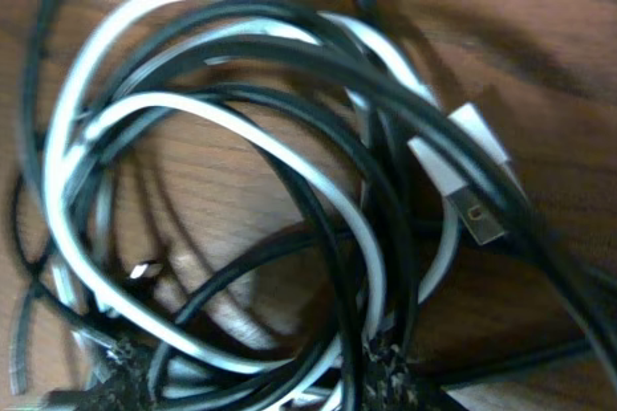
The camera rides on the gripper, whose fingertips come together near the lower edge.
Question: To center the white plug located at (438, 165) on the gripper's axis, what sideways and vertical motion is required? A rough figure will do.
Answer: Move the gripper 0.04 metres to the right and 0.05 metres up.

